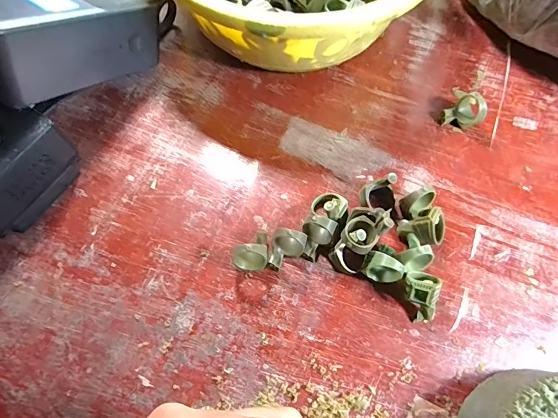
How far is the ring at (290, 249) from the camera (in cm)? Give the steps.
Edge pixels: (278, 228), (278, 270)
Actual size ≈ 2.8 cm
Size in the image = 270 − 228 = 42 px
Focal length ≈ 370 px
Depth = focal length × actual size ÷ size in the image = 370 × 2.8 ÷ 42 = 24.7 cm
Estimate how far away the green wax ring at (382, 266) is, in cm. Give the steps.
Edge pixels: (364, 260), (402, 277)
Actual size ≈ 2.8 cm
Size in the image = √((402 − 364)² + (277 − 260)²) = 42 px
Depth = focal length × actual size ÷ size in the image = 370 × 2.8 ÷ 42 = 24.7 cm
